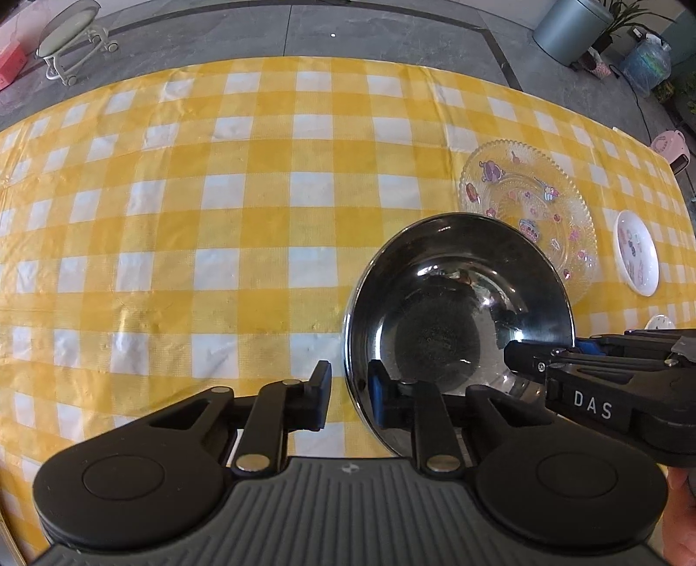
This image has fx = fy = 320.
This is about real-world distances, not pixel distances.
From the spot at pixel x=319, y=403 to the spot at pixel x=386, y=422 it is 0.9 inches.
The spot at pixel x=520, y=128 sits 10.5 inches from the camera.
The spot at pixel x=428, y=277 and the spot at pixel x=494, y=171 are 5.4 inches apart.
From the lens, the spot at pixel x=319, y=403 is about 4.1 inches away.
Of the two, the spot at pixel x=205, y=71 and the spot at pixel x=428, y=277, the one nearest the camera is the spot at pixel x=428, y=277.
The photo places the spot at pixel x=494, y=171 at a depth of 9.7 inches.
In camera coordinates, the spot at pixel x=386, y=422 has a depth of 4.0 inches.
